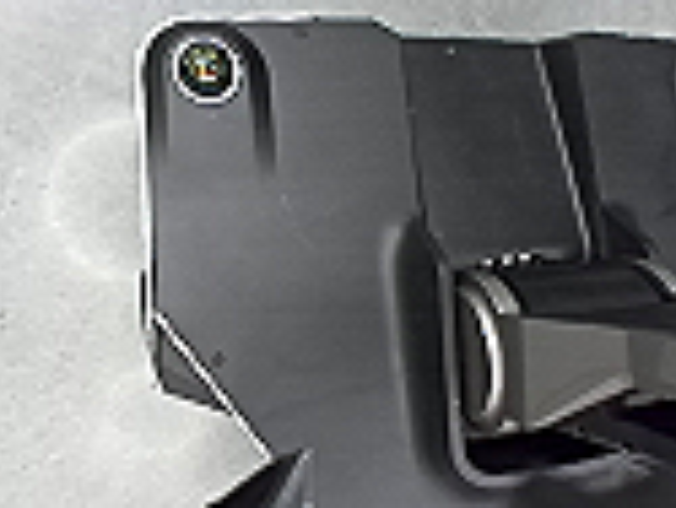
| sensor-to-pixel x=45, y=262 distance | 68.8 cm |
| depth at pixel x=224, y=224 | 41.0 cm |
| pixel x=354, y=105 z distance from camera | 43.8 cm |
